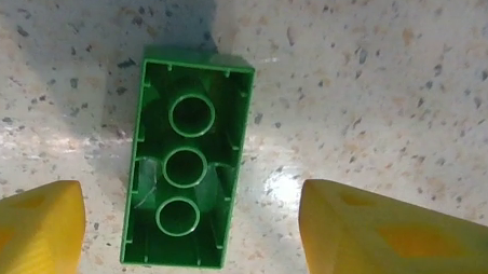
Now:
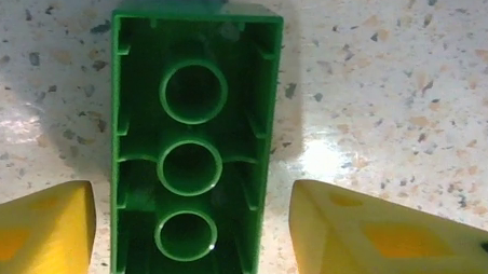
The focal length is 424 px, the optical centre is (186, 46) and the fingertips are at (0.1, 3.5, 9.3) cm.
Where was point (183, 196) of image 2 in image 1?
[178, 187]
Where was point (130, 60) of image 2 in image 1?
[149, 91]
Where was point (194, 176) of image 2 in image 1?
[187, 174]
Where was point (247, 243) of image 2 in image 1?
[220, 224]
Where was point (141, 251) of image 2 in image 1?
[142, 231]
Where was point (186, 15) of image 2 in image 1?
[191, 63]
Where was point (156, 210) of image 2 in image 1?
[157, 197]
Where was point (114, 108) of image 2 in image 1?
[137, 122]
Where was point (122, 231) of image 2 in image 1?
[132, 210]
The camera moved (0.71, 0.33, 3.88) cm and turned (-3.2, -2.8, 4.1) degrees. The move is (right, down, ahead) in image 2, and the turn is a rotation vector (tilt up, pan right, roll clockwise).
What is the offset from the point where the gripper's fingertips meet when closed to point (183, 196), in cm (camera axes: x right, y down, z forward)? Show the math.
Same point in image 1: (178, 187)
Lens distortion: small
With the camera's turn undone = (178, 187) rotated by (3.2, 2.8, -4.1) degrees = (208, 161)
Disparity in y = 161 − 196 = -35 px
Pixels from centre = 161 − 46 = 115 px
Depth = (focal length × move down − pixels from centre × move ahead) / disparity = (424 × 0.33 − 115 × 3.88) / (-35) = (139.92 − 446.2) / (-35) = -306.28 / (-35) = 8.8 cm
Right of the camera = (x − centre x) × depth / focal length = (183 − 186) × 8.8 / 424 = -0.1 cm
Down from the camera = (y − centre y) × depth / focal length = (196 − 46) × 8.8 / 424 = 3.1 cm
Offset = (right, down, depth) − fingertips = (-0.1, 3.1, 8.8) − (0.1, 3.5, 9.3) = (-0.2, -0.4, -0.5) cm
If I closed now, would that point be between the fingertips? yes
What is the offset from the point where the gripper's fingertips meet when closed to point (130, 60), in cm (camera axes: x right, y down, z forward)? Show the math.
Same point in image 1: (149, 91)
Lens distortion: small
With the camera's turn undone = (149, 91) rotated by (3.2, 2.8, -4.1) degrees = (172, 69)
Disparity in x = 172 − 130 = 42 px
Pixels from centre = 172 − 186 = -14 px
Depth = (focal length × move right − pixels from centre × move ahead) / disparity = (424 × 0.71 − (-14) × 3.88) / 42 = (301.04 − (-54.32)) / 42 = 355.36 / 42 = 8.5 cm
Right of the camera = (x − centre x) × depth / focal length = (130 − 186) × 8.5 / 424 = -1.1 cm
Down from the camera = (y − centre y) × depth / focal length = (60 − 46) × 8.5 / 424 = 0.3 cm
Offset = (right, down, depth) − fingertips = (-1.1, 0.3, 8.5) − (0.1, 3.5, 9.3) = (-1.2, -3.2, -0.8) cm
If I closed now, would that point be between the fingertips? no
